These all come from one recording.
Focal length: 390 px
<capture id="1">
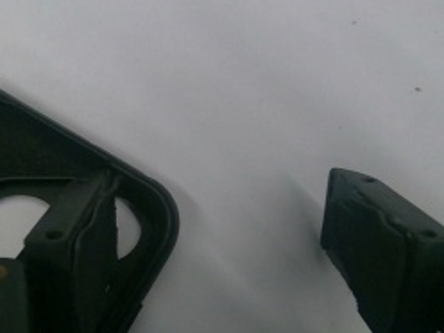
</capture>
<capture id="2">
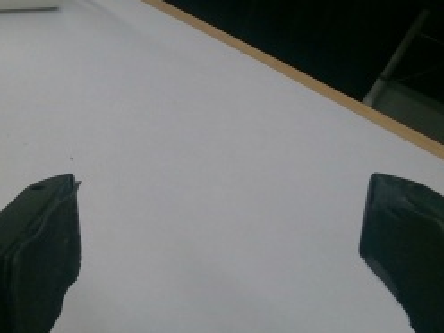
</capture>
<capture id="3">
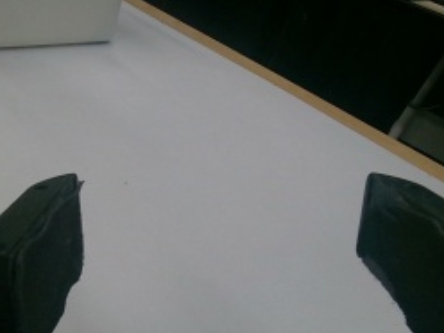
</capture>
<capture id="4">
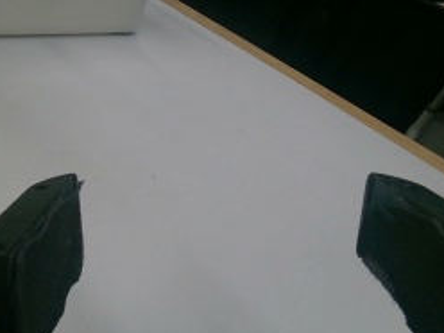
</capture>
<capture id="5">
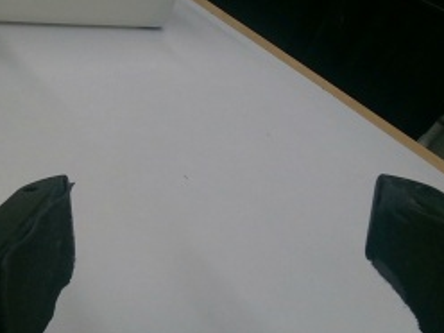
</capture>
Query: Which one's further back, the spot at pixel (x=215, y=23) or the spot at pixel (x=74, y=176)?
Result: the spot at pixel (x=215, y=23)
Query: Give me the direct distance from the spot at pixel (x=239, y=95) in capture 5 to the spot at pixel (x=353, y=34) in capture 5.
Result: approx. 146.2 centimetres
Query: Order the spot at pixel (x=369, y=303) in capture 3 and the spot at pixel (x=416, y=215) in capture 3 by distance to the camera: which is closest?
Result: the spot at pixel (x=416, y=215) in capture 3
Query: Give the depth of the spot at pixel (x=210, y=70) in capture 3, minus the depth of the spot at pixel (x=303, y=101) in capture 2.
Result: 6.7 centimetres
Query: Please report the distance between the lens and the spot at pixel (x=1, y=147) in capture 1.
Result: approx. 10.7 centimetres
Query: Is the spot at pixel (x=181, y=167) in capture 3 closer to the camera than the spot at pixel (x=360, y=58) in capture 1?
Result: nope
